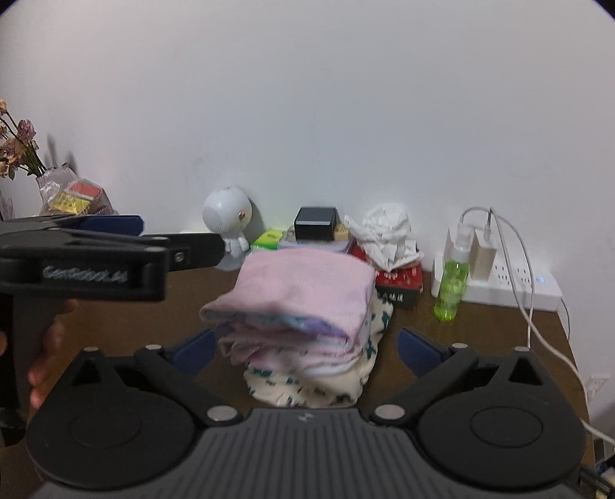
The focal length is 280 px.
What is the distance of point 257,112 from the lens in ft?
1.309

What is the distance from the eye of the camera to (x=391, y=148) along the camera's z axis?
36.0 cm

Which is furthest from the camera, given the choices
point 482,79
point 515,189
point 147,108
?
point 147,108

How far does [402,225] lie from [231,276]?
11.06 inches

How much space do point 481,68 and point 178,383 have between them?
16.41 inches

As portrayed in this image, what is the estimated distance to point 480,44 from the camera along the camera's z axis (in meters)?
0.235

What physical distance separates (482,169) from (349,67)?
22.6 centimetres

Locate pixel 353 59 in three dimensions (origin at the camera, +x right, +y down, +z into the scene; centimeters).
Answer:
(6.1, -26.4, 31.1)

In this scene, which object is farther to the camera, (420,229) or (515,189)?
(420,229)

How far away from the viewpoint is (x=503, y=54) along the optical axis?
0.228 metres

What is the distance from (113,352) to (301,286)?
0.974 feet

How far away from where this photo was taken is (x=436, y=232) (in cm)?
39.7

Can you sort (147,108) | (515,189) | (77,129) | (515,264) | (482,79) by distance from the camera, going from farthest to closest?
1. (77,129)
2. (147,108)
3. (515,264)
4. (515,189)
5. (482,79)

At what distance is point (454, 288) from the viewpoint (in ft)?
1.031

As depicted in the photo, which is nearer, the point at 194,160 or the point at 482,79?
the point at 482,79

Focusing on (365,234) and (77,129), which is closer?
(365,234)

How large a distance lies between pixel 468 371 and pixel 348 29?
40.1cm

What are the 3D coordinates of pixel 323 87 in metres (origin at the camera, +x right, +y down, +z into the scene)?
(0.022, -0.237, 0.346)

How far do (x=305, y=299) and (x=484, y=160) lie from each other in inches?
11.74

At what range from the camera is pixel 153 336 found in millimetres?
354

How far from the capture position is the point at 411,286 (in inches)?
13.79

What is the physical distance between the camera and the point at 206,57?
36.9 centimetres

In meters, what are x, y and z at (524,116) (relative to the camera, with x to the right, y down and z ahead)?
(0.283, -0.186, 0.260)
